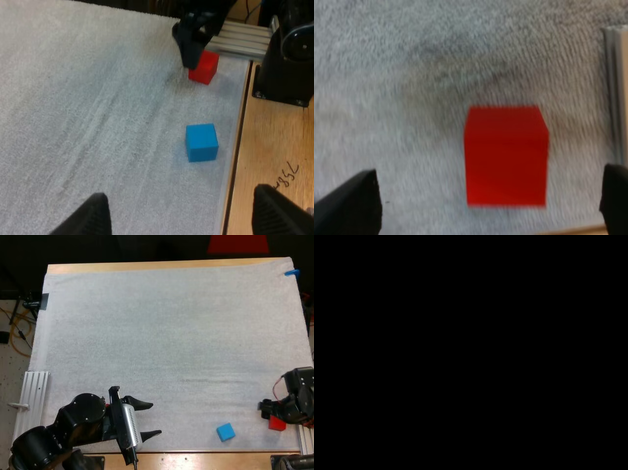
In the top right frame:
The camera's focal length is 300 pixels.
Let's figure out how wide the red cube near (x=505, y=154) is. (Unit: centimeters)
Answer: 3.6 centimeters
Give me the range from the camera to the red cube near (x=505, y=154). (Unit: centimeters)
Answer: 12.9 centimeters
